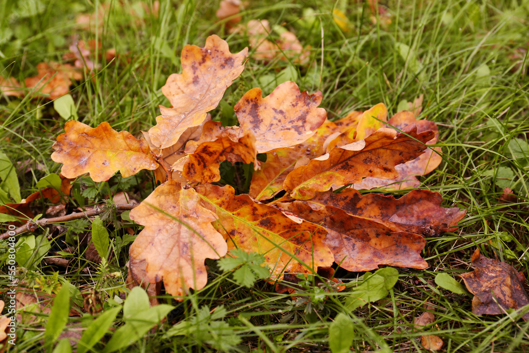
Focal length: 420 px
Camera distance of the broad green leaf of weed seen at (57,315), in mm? 213
